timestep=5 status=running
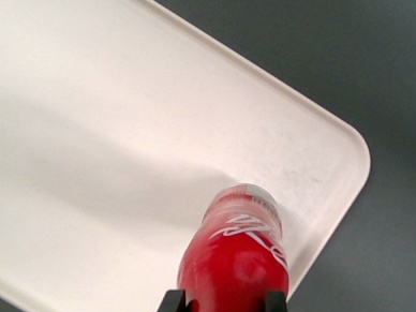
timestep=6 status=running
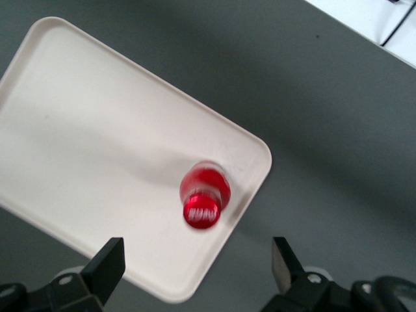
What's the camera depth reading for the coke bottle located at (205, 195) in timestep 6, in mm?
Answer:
Approximately 209 mm.
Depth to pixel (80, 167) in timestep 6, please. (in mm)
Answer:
Approximately 362 mm.
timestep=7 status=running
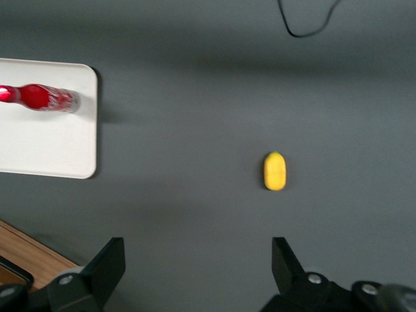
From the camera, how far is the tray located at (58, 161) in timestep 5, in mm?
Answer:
Approximately 353 mm.
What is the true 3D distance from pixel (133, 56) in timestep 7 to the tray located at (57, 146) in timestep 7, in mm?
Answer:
Approximately 283 mm.
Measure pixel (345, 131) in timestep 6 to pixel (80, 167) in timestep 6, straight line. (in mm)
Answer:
Approximately 396 mm.
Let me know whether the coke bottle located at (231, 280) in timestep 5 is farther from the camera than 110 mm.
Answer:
Yes.
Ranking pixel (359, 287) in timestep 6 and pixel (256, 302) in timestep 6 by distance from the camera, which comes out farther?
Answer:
Pixel (256, 302) in timestep 6.
